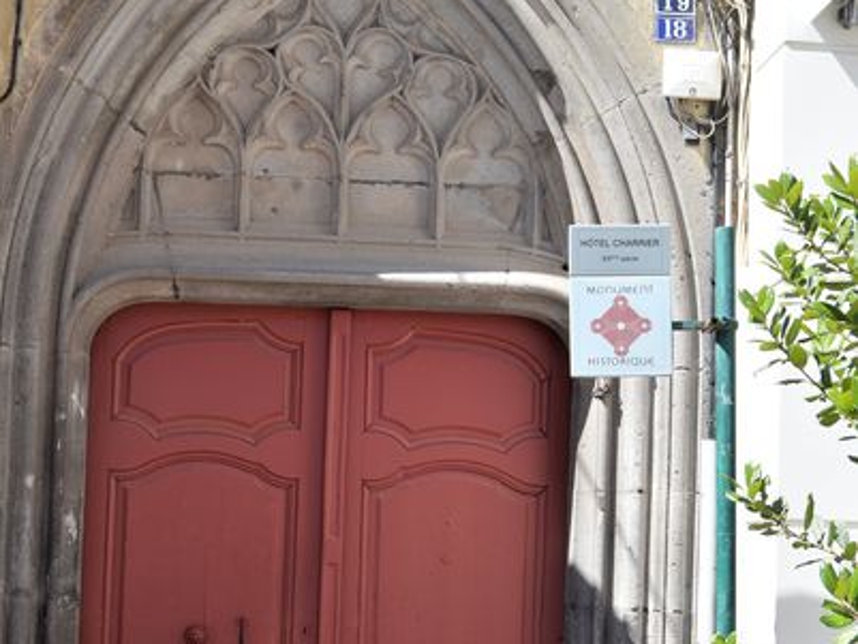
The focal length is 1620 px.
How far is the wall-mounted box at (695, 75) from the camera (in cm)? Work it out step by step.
Edge pixels: (661, 74), (722, 74)
True size ≈ 20.7 cm
Size in the image = 722 - 661 = 61 px
Distance = focal length · true size / size in the image = 1620 · 20.7 / 61 = 549.7 cm
